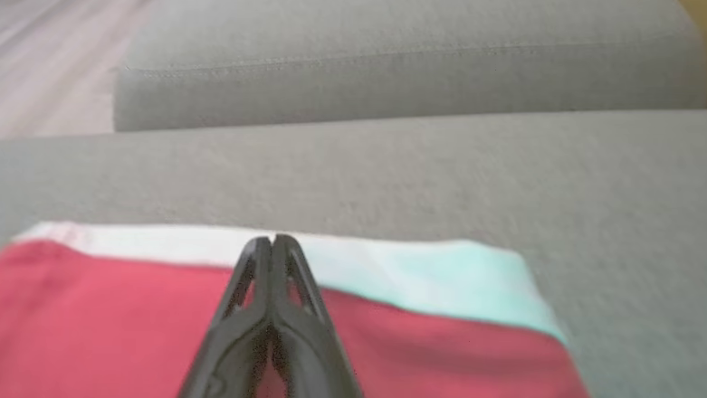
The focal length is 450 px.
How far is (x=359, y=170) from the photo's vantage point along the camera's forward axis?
0.202 meters

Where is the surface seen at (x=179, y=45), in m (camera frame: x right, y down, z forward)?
(-0.166, -0.148, 0.411)

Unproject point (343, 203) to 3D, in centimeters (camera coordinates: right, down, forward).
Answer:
(-0.4, 0.2, 18.3)

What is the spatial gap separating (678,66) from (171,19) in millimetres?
459

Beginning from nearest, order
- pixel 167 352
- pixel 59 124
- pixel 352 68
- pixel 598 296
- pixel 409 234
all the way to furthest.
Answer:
1. pixel 167 352
2. pixel 598 296
3. pixel 409 234
4. pixel 352 68
5. pixel 59 124

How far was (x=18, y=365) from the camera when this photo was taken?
0.378 ft

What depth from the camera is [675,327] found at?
140mm

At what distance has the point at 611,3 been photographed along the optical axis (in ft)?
1.372

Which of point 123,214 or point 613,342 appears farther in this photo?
point 123,214

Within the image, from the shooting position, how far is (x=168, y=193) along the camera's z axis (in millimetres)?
192

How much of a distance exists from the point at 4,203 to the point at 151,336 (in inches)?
5.20

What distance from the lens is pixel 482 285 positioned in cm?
14.6

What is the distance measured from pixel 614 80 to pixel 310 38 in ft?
0.819

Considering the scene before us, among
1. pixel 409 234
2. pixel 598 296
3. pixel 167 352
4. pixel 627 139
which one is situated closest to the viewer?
pixel 167 352

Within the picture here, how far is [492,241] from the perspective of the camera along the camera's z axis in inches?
6.53

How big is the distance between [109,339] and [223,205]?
7.4cm

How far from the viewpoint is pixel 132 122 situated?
1.378 ft

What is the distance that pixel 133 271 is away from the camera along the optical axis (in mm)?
146

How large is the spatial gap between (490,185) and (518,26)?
0.259m

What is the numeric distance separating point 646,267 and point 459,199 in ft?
0.203

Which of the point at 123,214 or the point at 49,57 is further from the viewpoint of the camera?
the point at 49,57

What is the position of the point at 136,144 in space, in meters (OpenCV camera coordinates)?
(-0.118, -0.030, 0.228)

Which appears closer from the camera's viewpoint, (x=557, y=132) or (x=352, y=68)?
(x=557, y=132)
